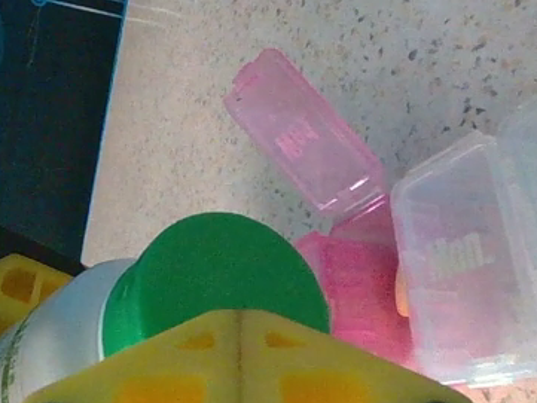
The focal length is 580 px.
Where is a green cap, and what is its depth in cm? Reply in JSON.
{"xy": [216, 260], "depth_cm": 10.4}
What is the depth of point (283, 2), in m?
0.245
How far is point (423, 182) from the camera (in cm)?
11.3
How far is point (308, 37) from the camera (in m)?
0.219
